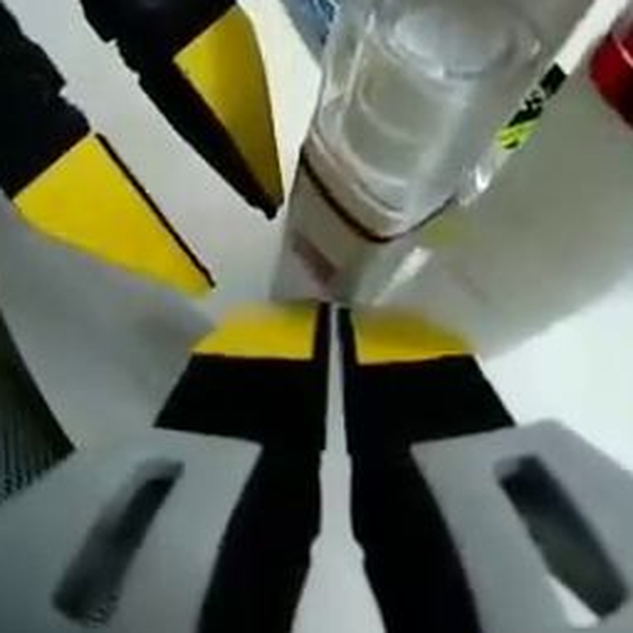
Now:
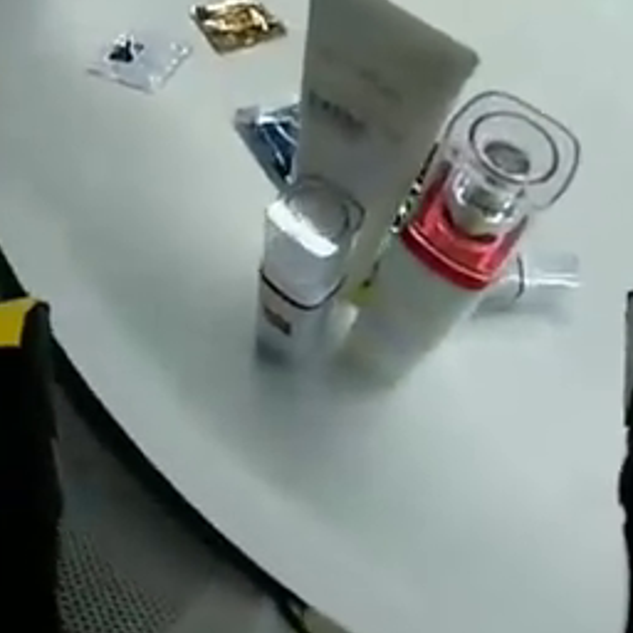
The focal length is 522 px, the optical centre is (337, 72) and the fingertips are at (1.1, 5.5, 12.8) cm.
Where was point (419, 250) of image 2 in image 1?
[627, 91]
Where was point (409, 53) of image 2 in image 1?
out of view
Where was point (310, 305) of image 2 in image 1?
[389, 233]
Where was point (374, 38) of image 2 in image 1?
out of view
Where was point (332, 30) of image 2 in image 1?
out of view
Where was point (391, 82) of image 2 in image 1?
out of view
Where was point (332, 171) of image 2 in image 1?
out of view
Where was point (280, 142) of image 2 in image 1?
[329, 10]
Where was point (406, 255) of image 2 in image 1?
[593, 113]
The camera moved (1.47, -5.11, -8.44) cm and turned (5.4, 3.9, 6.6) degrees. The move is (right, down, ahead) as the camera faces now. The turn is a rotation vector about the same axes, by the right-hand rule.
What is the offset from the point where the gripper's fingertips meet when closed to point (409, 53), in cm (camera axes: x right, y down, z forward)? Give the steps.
In image 1: out of view, so can't triangulate
Depth ~ 14.4 cm
Right of the camera = (x - centre x) * depth / focal length = (409 - 337) * 14.4 / 522 = 2.0 cm
Down from the camera = (y - centre y) * depth / focal length = (53 - 72) * 14.4 / 522 = -0.5 cm
Offset = (right, down, depth) - fingertips = (2.0, -0.5, 14.4) - (1.1, 5.5, 12.8) = (0.9, -6.0, 1.6) cm
Between the fingers? no
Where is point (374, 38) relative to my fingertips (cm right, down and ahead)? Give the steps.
In image 1: out of view, so can't triangulate
Depth ~ 15.0 cm
Right of the camera = (x - centre x) * depth / focal length = (374 - 337) * 15.0 / 522 = 1.1 cm
Down from the camera = (y - centre y) * depth / focal length = (38 - 72) * 15.0 / 522 = -1.0 cm
Offset = (right, down, depth) - fingertips = (1.1, -1.0, 15.0) - (1.1, 5.5, 12.8) = (0.0, -6.5, 2.2) cm
Between the fingers? no
